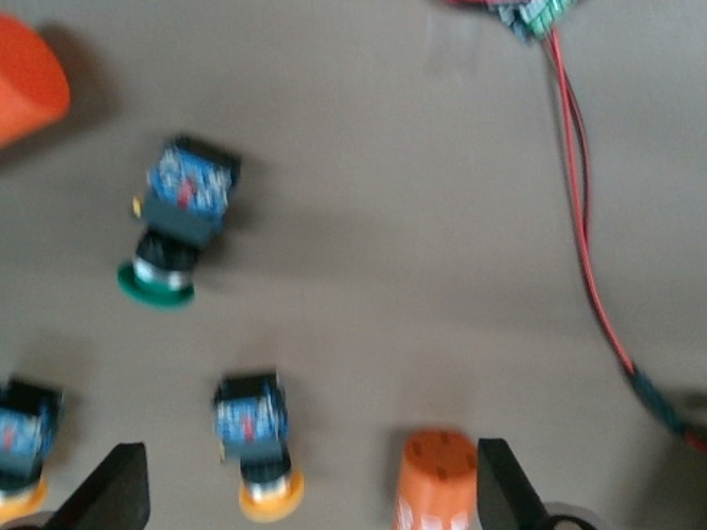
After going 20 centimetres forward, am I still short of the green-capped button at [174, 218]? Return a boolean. false
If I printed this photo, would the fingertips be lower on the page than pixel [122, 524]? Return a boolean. False.
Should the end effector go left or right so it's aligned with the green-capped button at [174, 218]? To reach the green-capped button at [174, 218], the hand has to go left.
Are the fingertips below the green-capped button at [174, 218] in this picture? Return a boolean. True.
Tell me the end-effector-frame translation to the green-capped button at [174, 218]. The TCP reaches the green-capped button at [174, 218] after a tool-frame translation of 7.0 centimetres left, 6.5 centimetres up and 9.5 centimetres forward.
